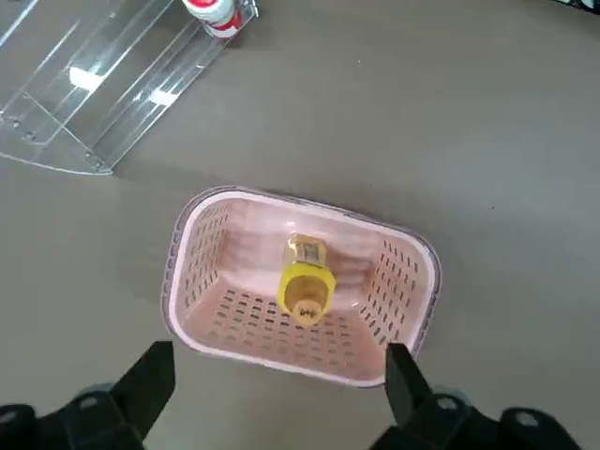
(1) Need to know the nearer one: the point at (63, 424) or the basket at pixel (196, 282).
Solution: the point at (63, 424)
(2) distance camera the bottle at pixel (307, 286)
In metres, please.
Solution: ~0.385 metres
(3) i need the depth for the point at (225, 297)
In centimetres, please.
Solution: ~50.8 centimetres
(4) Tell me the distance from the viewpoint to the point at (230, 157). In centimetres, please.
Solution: ~54.3 centimetres
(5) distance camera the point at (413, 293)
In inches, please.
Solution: ~17.1 inches
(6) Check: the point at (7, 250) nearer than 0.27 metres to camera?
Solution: no
